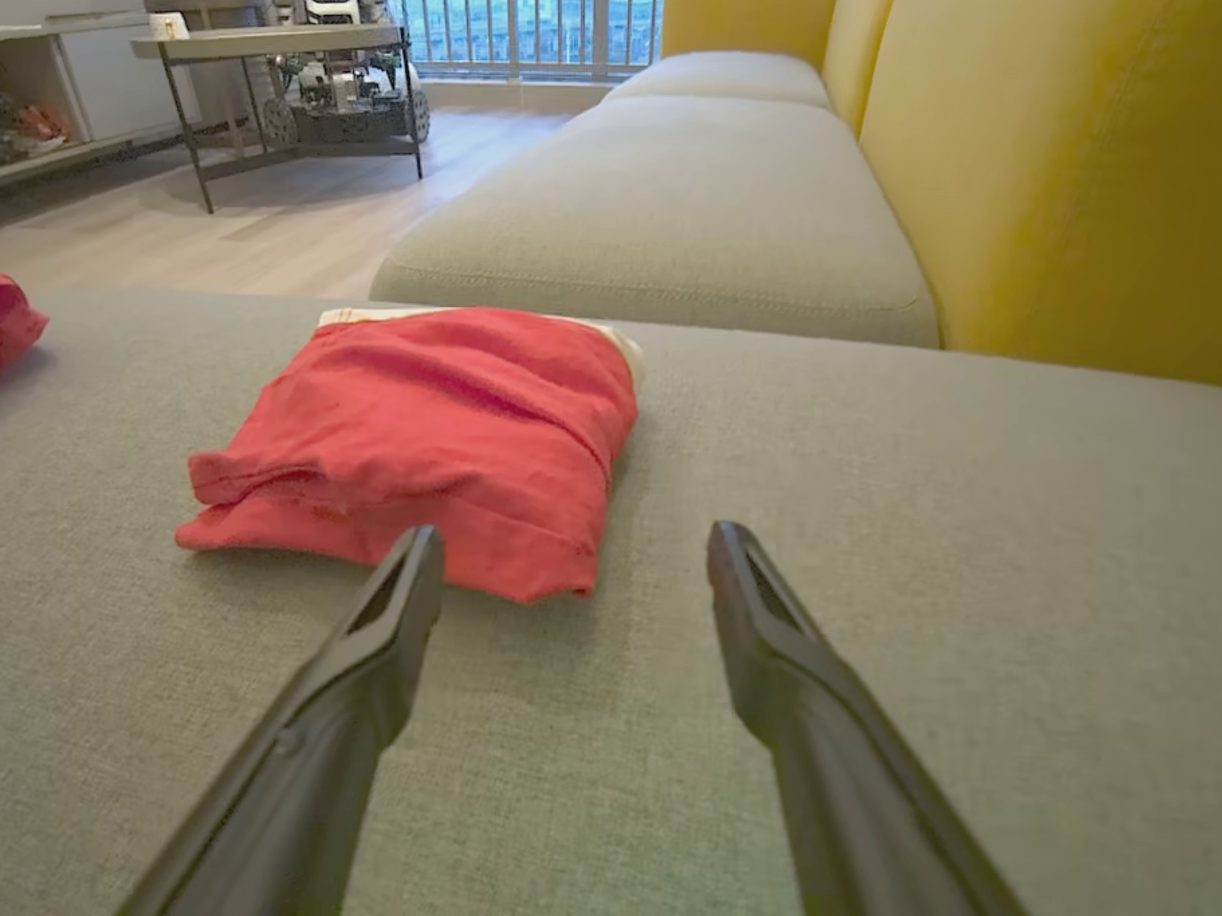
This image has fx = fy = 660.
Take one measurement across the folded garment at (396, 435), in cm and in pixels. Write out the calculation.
Real span ≈ 14.2 cm
Edges: (251, 412), (610, 471)
Span in pixels = √((610 - 251)² + (471 - 412)²) = 364 px
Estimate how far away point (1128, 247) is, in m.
0.46
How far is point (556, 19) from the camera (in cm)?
354.4
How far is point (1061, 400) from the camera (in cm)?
34.8
